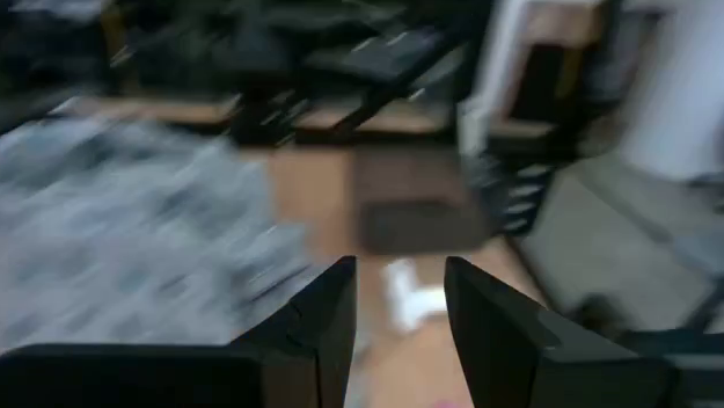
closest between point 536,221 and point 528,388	point 528,388
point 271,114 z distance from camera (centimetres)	65.4
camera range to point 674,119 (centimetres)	171.7
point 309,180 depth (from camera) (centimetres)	56.7
